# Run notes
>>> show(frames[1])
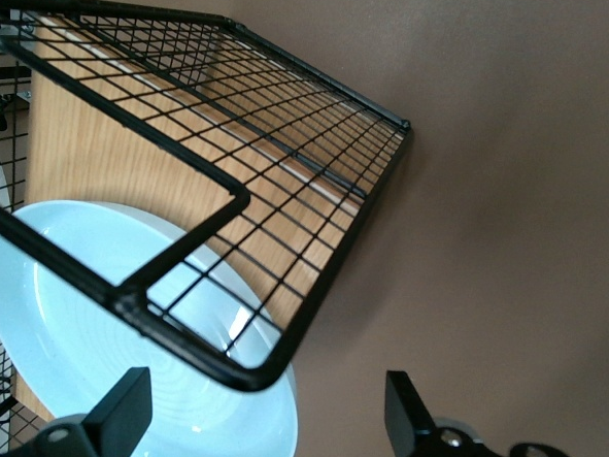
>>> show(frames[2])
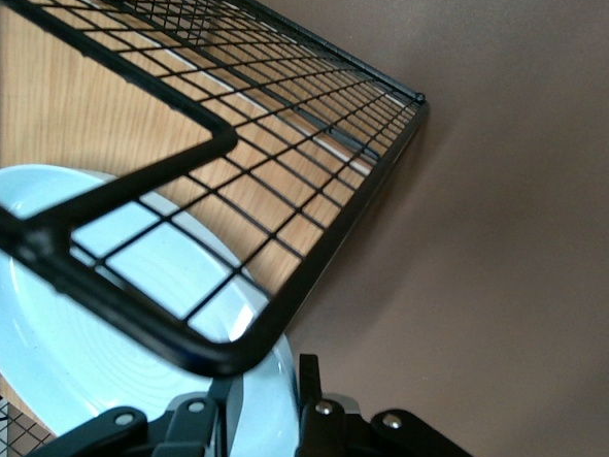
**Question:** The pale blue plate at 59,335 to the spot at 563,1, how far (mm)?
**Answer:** About 327 millimeters, straight-line.

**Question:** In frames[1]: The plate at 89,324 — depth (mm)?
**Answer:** Close to 221 millimeters.

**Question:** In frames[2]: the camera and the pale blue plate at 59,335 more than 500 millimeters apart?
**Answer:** Nope

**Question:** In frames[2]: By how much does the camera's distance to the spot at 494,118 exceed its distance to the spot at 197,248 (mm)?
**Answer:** My estimate is 98 millimeters.

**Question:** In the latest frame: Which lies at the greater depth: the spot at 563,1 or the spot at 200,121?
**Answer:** The spot at 563,1 is further.

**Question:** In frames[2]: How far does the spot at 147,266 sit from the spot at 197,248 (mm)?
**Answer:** My estimate is 31 millimeters.

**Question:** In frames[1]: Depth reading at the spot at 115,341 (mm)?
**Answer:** 219 millimeters.

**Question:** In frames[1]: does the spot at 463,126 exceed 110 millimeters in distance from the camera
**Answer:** Yep

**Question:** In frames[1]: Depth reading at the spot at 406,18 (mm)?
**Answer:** Its depth is about 255 millimeters.

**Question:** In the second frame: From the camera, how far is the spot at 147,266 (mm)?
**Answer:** Approximately 166 millimeters.

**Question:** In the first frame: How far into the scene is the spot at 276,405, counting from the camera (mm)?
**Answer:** Close to 190 millimeters.

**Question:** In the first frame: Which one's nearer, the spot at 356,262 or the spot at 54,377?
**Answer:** Pretty sure it's the spot at 54,377.

